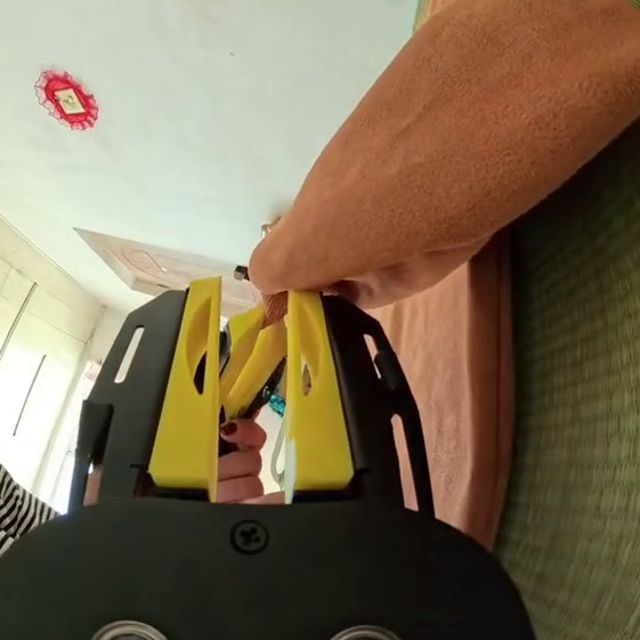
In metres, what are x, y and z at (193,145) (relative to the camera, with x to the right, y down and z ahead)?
(-0.440, -0.633, 0.982)

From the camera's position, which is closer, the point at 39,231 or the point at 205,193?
the point at 205,193

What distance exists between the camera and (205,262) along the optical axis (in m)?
1.889

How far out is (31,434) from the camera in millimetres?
2676

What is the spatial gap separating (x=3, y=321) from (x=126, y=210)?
7.066 ft

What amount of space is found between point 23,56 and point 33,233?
203.1cm

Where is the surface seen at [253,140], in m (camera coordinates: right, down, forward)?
(-0.201, -0.588, 0.932)

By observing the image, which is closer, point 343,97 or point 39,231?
point 343,97

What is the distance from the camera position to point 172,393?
0.071m

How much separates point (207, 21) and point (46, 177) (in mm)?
1436

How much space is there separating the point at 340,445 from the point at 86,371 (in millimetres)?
4542

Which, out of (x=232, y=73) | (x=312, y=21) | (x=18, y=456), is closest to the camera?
(x=312, y=21)

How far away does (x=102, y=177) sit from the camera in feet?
3.948

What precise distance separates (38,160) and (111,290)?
2106 mm

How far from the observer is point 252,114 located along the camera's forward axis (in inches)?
32.75

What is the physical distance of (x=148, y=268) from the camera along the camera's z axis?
2.302 meters

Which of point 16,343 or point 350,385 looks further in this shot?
point 16,343

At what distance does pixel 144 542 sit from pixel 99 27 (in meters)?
1.155

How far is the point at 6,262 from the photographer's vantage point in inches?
76.41

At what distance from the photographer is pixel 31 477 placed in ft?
8.821

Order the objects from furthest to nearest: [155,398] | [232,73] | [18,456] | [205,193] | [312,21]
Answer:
[18,456] → [205,193] → [232,73] → [312,21] → [155,398]

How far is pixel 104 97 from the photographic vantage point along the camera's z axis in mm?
774

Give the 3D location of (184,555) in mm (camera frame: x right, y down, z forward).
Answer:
(-20, 39, 42)
